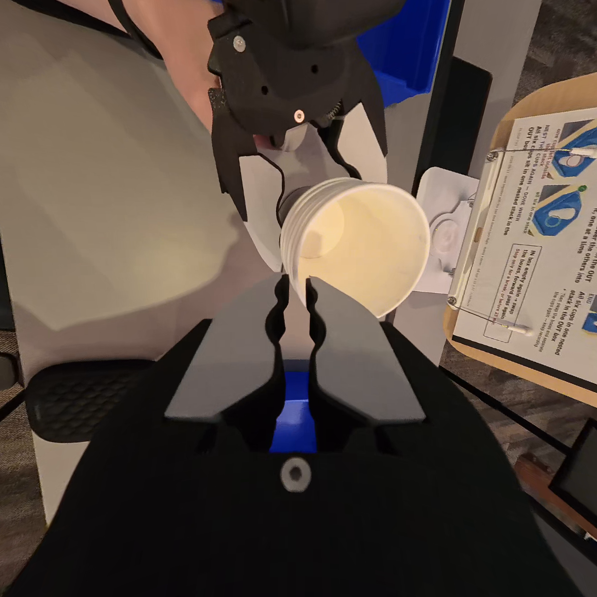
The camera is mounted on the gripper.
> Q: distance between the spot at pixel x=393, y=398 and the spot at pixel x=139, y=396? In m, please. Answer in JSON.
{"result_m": 0.07}
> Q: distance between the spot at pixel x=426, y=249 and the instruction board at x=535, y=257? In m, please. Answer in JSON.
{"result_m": 0.26}
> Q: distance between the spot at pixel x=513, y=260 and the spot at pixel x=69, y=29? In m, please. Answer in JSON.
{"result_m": 0.58}
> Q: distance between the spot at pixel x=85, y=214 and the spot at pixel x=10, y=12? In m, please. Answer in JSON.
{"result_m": 0.20}
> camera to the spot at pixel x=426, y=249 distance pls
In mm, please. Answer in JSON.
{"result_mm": 159}
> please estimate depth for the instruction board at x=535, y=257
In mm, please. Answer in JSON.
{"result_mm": 308}
